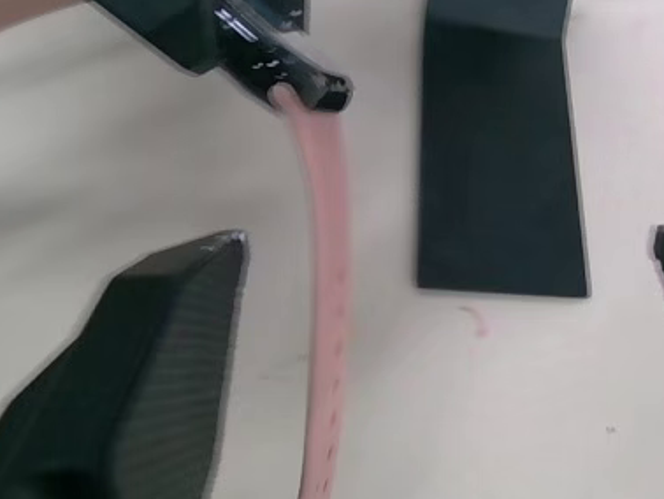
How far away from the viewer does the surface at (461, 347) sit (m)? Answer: 0.196
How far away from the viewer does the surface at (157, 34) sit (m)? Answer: 0.090
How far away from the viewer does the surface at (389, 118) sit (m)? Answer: 0.218
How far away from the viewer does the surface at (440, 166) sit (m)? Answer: 0.213
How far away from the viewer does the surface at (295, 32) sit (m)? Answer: 0.111
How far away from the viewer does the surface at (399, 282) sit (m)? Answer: 0.200
